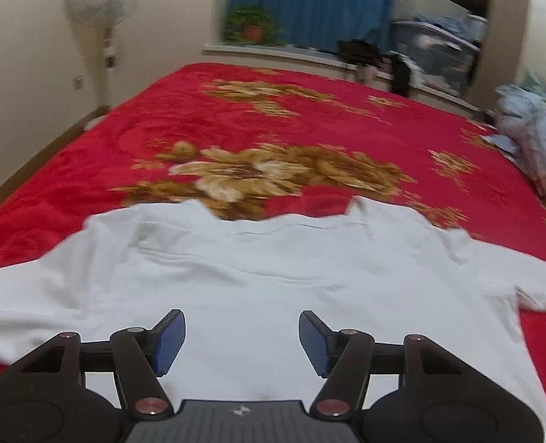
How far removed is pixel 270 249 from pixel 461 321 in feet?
0.737

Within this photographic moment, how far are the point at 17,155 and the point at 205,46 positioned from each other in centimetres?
125.0

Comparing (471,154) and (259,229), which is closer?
(259,229)

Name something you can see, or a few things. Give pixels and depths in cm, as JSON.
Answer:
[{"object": "red flowered bedspread", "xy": [252, 122], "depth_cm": 67.5}, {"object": "potted plant", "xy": [250, 22], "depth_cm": 185.6}, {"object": "standing fan", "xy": [100, 2], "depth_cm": 115.8}, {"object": "small white shirt", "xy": [252, 271], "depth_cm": 28.2}]

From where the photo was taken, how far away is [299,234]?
1.147 feet

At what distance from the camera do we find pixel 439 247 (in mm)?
350

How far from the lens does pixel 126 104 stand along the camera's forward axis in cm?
72.8

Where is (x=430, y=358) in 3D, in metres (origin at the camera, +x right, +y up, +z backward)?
(0.049, -0.040, -0.078)

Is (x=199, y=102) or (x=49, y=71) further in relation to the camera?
(x=49, y=71)

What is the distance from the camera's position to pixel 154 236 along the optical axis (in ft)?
0.952

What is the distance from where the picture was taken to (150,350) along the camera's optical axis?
0.087m

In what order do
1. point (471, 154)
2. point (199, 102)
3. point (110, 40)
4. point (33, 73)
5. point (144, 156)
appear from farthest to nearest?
1. point (110, 40)
2. point (33, 73)
3. point (471, 154)
4. point (199, 102)
5. point (144, 156)

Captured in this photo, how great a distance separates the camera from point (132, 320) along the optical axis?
211mm

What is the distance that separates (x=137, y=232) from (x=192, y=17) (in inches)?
71.22

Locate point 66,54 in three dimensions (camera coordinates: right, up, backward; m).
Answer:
(-1.145, 0.998, -1.292)

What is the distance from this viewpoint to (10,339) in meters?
0.164

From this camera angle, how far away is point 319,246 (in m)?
0.334

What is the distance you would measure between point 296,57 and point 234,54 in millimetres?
391
